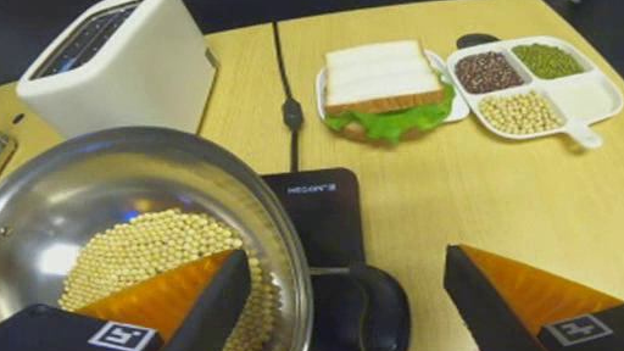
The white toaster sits 25.1cm from the camera.
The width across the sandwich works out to 10.8cm.
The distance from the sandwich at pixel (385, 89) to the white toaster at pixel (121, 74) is 21.7cm.
